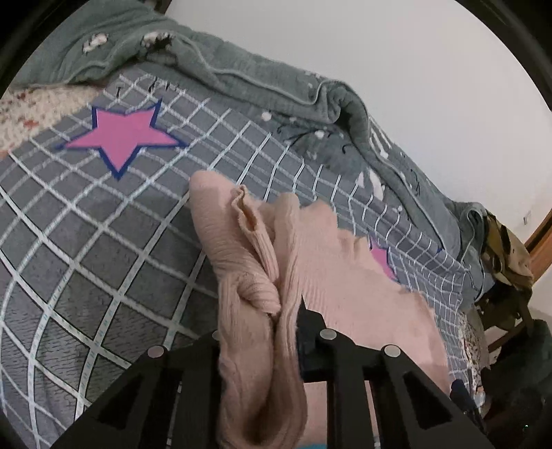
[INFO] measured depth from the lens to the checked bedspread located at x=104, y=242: 12 cm
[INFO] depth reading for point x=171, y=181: 20 cm
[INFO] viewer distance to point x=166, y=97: 26 cm
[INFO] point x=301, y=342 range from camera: 8 cm
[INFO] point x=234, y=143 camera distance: 32 cm
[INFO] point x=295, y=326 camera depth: 9 cm
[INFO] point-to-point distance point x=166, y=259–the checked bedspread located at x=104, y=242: 5 cm
